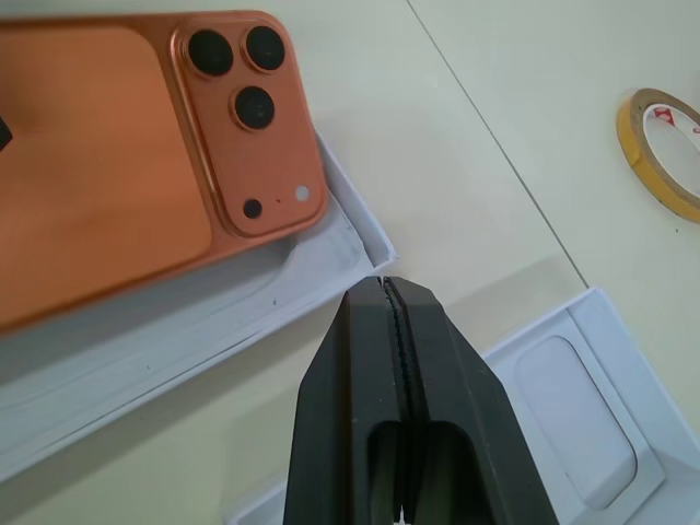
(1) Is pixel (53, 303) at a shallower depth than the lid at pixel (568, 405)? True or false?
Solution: true
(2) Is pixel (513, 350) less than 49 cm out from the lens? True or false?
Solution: true
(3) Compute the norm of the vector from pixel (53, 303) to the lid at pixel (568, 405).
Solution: Roughly 222 mm.
